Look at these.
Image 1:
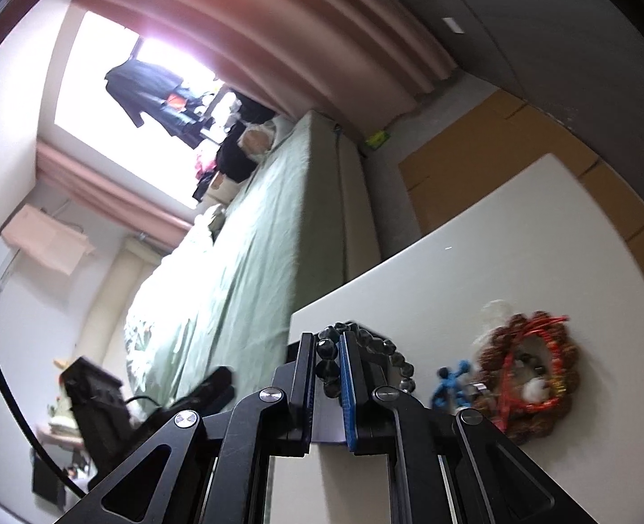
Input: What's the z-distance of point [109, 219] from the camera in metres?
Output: 1.822 m
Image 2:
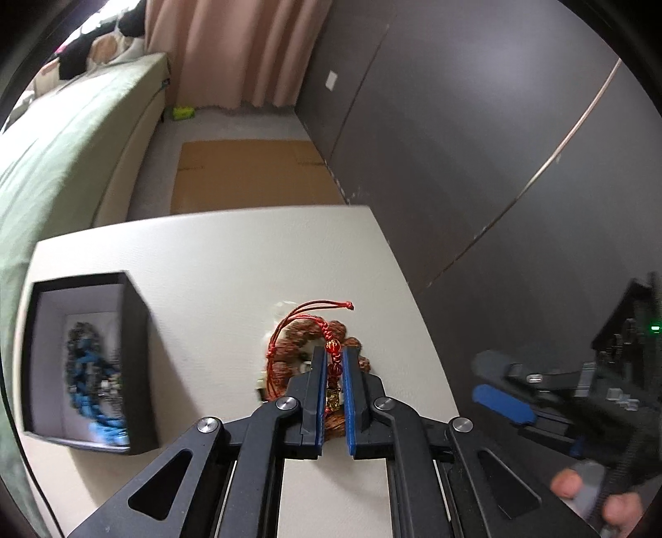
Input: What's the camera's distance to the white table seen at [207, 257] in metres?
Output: 0.212 m
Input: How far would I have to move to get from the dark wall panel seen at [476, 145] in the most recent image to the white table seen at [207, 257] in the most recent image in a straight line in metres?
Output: 0.572 m
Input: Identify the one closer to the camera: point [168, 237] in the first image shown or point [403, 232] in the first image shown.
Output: point [403, 232] in the first image shown
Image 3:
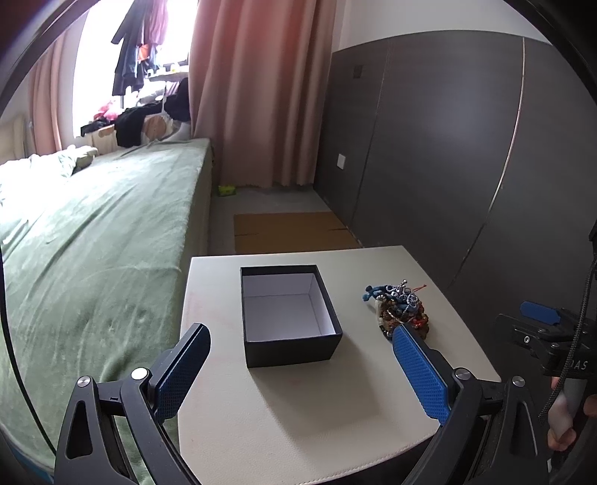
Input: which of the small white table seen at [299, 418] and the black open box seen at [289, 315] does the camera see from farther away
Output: the black open box
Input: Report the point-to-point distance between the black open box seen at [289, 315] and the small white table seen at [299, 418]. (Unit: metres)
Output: 0.141 m
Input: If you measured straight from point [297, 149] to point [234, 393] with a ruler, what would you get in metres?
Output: 1.635 m
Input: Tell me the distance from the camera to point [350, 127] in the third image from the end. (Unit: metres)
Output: 1.478 m
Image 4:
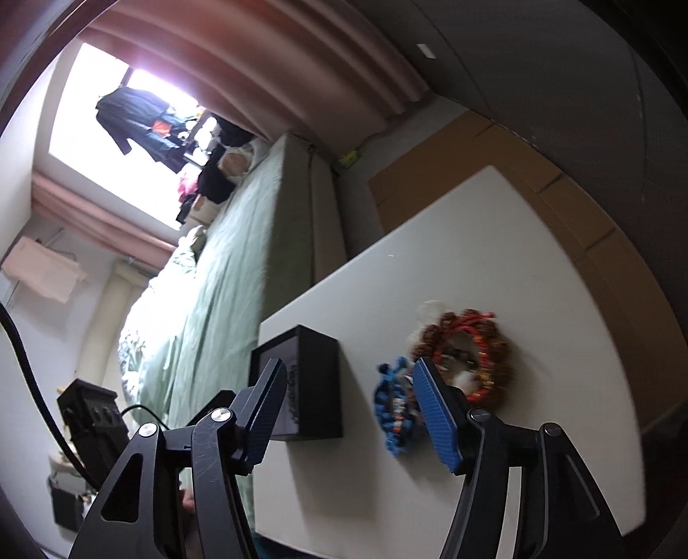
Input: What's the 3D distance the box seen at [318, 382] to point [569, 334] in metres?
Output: 0.226 m
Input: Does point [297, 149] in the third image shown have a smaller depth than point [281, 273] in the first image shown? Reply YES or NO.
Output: NO
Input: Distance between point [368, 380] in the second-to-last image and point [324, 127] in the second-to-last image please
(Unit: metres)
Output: 1.652 m
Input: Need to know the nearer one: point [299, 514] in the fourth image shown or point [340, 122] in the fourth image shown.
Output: point [299, 514] in the fourth image shown
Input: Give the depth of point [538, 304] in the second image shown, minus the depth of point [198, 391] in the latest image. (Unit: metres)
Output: -0.198 m
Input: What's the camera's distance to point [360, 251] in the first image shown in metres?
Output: 0.802 m
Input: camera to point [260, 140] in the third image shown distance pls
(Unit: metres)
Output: 1.398 m
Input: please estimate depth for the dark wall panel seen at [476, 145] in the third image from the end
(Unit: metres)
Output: 0.441 m
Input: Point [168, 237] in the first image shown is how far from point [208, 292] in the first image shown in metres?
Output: 1.295 m
